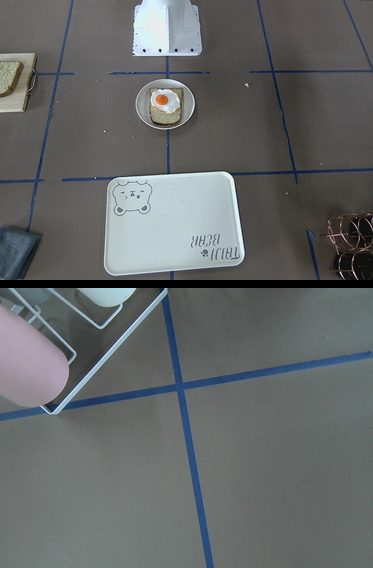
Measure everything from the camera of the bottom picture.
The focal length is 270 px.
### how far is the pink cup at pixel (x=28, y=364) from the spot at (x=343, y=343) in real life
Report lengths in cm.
38.6 centimeters

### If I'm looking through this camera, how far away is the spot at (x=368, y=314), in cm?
36.9 centimeters

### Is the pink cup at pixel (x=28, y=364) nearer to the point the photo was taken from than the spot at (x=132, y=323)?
Yes

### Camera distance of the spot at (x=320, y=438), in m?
0.370 meters

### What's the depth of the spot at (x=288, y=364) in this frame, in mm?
369 millimeters

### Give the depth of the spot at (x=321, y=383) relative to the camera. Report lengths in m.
0.369 meters

